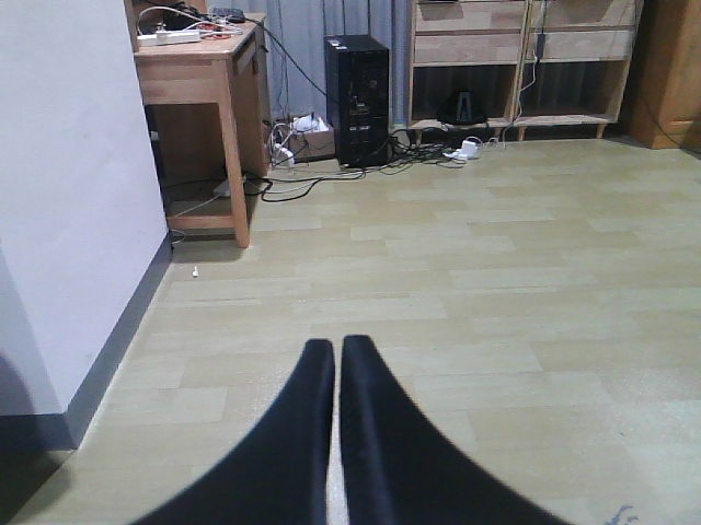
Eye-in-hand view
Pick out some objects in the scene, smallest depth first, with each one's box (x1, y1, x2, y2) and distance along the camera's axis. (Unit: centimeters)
wooden desk: [135, 22, 267, 247]; 181.3 cm
white power strip: [138, 30, 200, 47]; 186.0 cm
black computer tower: [324, 35, 389, 166]; 256.5 cm
wooden cabinet: [627, 0, 701, 149]; 284.2 cm
cardboard box: [286, 125, 335, 162]; 287.1 cm
white power adapter: [274, 143, 295, 168]; 287.2 cm
white power adapter: [444, 139, 479, 161]; 288.2 cm
wooden cabinet: [410, 0, 642, 138]; 291.7 cm
black bag: [437, 91, 487, 126]; 302.7 cm
gray curtain: [208, 0, 412, 125]; 314.2 cm

